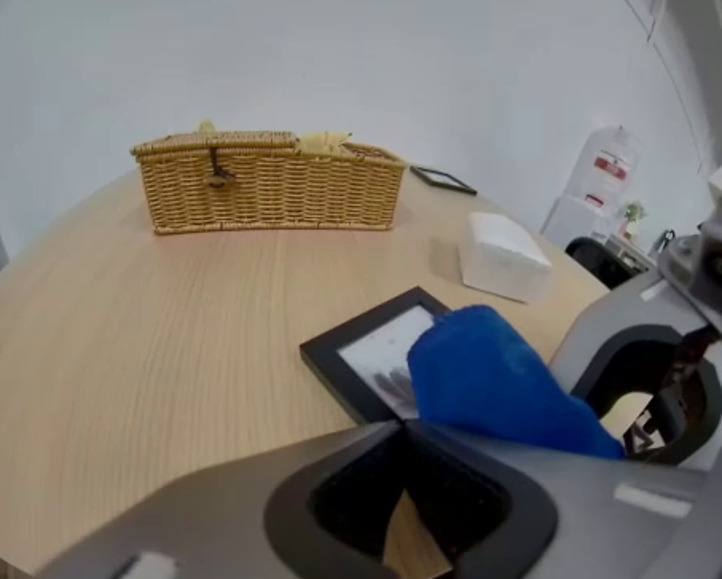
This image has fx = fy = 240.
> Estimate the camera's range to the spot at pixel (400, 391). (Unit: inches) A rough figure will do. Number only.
5
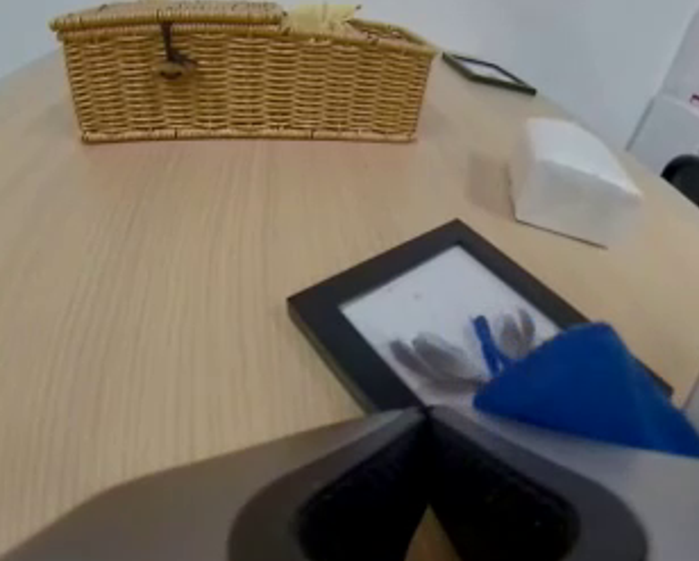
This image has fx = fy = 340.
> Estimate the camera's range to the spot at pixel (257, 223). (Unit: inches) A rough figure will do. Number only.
8
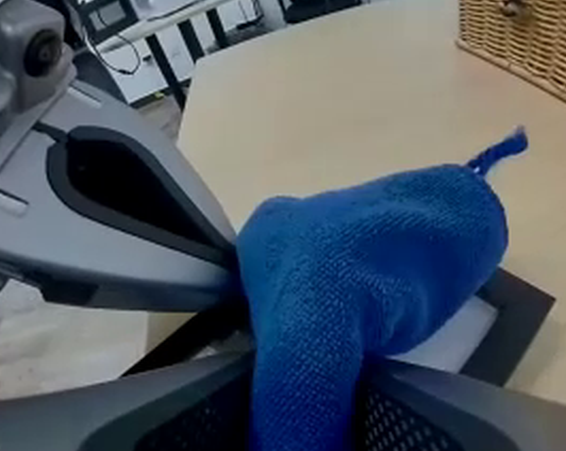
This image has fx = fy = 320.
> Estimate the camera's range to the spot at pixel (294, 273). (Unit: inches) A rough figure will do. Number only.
3
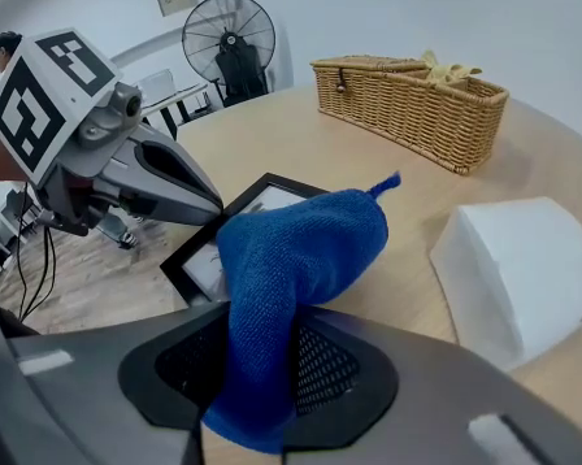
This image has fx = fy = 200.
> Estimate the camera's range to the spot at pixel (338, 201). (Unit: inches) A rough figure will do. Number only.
4
